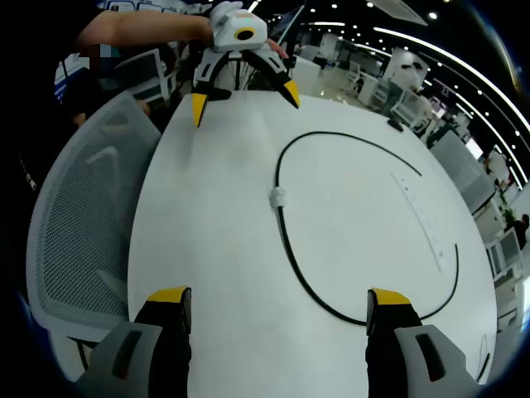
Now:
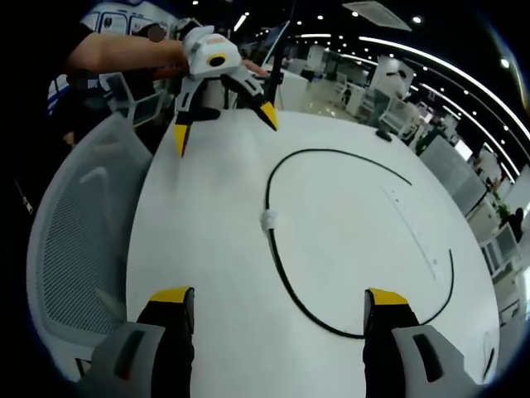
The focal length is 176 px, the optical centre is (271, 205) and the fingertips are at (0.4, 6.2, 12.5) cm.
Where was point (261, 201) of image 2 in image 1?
[270, 179]
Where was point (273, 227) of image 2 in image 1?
[282, 205]
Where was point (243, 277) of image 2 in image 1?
[251, 255]
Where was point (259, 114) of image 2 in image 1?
[281, 91]
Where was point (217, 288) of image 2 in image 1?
[223, 266]
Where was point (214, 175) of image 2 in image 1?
[225, 154]
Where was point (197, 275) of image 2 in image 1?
[203, 254]
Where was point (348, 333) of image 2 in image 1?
[357, 320]
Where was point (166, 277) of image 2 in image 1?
[171, 256]
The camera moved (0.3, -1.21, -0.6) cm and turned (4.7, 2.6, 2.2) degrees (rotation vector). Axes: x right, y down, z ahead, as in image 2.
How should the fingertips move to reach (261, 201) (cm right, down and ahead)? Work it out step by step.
Match in image 1: (270, 179)
Lens distortion: small
Corrected for the turn = (270, 179) rotated by (-4.7, -2.6, -2.2) degrees = (261, 194)
Parallax in y = 194 - 201 = -7 px, too small to triangulate
Estimated depth ≈ 31.0 cm
Right of the camera = (x - centre x) × depth / focal length = (261 - 271) × 31.0 / 176 = -1.8 cm
Down from the camera = (y - centre y) × depth / focal length = (201 - 205) × 31.0 / 176 = -0.7 cm
Offset = (right, down, depth) - fingertips = (-1.8, -0.7, 31.0) - (0.4, 6.2, 12.5) = (-2.2, -6.9, 18.5) cm
Between the fingers? no
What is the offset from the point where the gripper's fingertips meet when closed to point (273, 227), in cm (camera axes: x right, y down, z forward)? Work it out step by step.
Match in image 1: (282, 205)
Lens distortion: small
Corrected for the turn = (282, 205) rotated by (-4.7, -2.6, -2.2) degrees = (274, 219)
Parallax in y = 219 - 227 = -8 px, too small to triangulate
Estimated depth ≈ 27.4 cm
Right of the camera = (x - centre x) × depth / focal length = (273 - 271) × 27.4 / 176 = 0.3 cm
Down from the camera = (y - centre y) × depth / focal length = (227 - 205) × 27.4 / 176 = 3.4 cm
Offset = (right, down, depth) - fingertips = (0.3, 3.4, 27.4) - (0.4, 6.2, 12.5) = (-0.1, -2.8, 14.9) cm
Between the fingers? no
